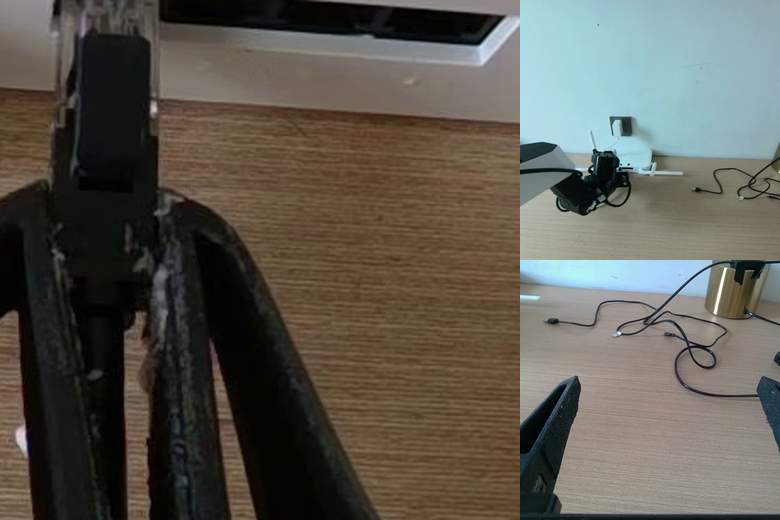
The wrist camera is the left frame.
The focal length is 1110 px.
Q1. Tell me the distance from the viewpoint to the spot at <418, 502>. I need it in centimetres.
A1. Estimated at 14.6 centimetres.

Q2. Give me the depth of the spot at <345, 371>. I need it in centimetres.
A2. Close to 14.8 centimetres.

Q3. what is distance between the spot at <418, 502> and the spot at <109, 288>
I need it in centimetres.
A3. About 5.6 centimetres.

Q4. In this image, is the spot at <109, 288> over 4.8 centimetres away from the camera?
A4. yep

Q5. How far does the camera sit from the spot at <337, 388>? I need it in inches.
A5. Roughly 5.8 inches from the viewpoint.

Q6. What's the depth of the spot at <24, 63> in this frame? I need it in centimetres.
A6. 14.1 centimetres, roughly.

